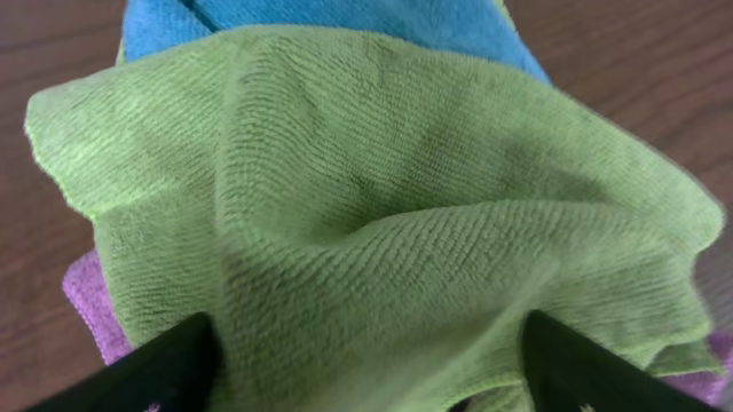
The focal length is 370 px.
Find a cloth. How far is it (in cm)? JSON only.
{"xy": [332, 195], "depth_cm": 9.9}
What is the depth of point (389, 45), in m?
0.104
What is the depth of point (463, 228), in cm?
8.9
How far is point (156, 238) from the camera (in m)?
0.108
